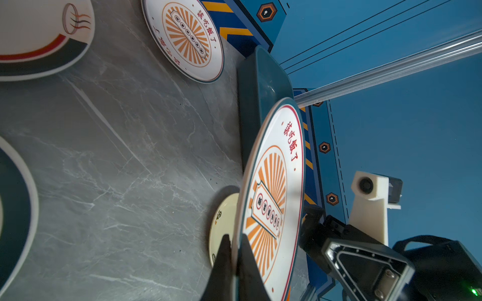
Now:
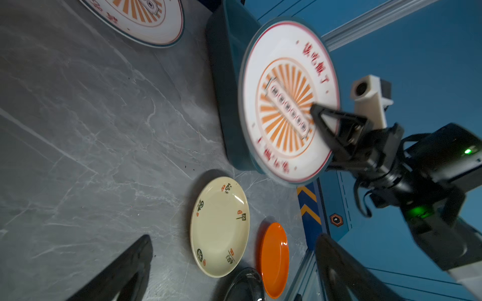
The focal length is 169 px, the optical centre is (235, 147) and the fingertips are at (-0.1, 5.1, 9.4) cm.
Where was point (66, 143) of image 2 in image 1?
[136, 148]
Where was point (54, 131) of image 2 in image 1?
[130, 137]
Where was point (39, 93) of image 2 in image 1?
[126, 110]
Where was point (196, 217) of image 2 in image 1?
[215, 225]
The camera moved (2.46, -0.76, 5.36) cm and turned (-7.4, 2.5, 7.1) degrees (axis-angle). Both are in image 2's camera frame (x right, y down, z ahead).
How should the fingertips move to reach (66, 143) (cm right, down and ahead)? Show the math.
In image 1: (136, 148)
Lens distortion: small
With the camera's turn undone = (136, 148) rotated by (7.4, -2.5, -7.1) degrees = (125, 139)
Parallax in x = 125 - 66 = 59 px
Pixels from centre = 125 - 235 = -110 px
Depth = (focal length × move right - pixels from centre × move ahead) / parallax = (169 × 2.46 - (-110) × 5.36) / 59 = (415.74 - (-589.6)) / 59 = 1005.34 / 59 = 17.0 cm
Right of the camera = (x - centre x) × depth / focal length = (66 - 235) × 17.0 / 169 = -17.0 cm
Down from the camera = (y - centre y) × depth / focal length = (143 - 147) × 17.0 / 169 = -0.4 cm
From the fingertips = (right, down, depth) - fingertips = (-17.0, -0.4, 17.0) - (-0.1, 5.1, 9.4) = (-16.9, -5.5, 7.6) cm
Would the fingertips close on that exact spot? no
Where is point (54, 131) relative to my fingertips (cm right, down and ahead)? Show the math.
In image 1: (130, 137)
Lens distortion: small
With the camera's turn undone = (130, 137) rotated by (7.4, -2.5, -7.1) degrees = (116, 128)
Parallax in x = 116 - 54 = 62 px
Pixels from centre = 116 - 235 = -119 px
Depth = (focal length × move right - pixels from centre × move ahead) / parallax = (169 × 2.46 - (-119) × 5.36) / 62 = (415.74 - (-637.84)) / 62 = 1053.58 / 62 = 17.0 cm
Right of the camera = (x - centre x) × depth / focal length = (54 - 235) × 17.0 / 169 = -18.2 cm
Down from the camera = (y - centre y) × depth / focal length = (131 - 147) × 17.0 / 169 = -1.6 cm
From the fingertips = (right, down, depth) - fingertips = (-18.2, -1.6, 17.0) - (-0.1, 5.1, 9.4) = (-18.1, -6.7, 7.6) cm
Would the fingertips close on that exact spot? no
